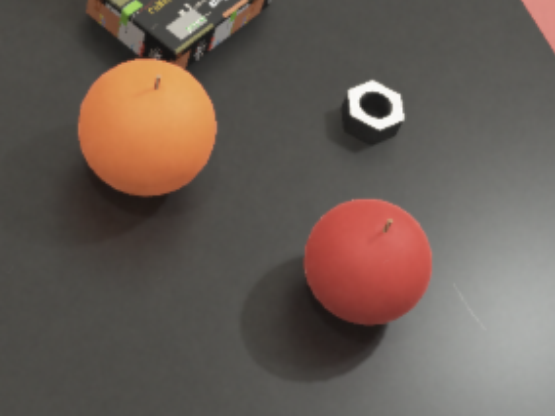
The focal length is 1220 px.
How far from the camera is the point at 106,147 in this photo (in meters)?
0.64

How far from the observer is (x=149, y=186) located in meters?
0.65

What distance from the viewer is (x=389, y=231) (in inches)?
24.93

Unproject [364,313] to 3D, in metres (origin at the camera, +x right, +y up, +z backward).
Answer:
(0.044, -0.054, -0.637)

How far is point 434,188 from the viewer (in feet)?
2.41

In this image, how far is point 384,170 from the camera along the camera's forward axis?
2.405 ft

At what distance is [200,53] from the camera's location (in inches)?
29.30

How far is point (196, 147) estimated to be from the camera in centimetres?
64.6

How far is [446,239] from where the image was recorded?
0.72 m

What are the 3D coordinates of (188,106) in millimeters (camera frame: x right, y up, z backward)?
(-47, 54, -642)

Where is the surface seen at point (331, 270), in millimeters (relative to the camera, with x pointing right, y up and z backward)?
(27, -32, -632)

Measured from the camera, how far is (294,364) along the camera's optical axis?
25.55 inches
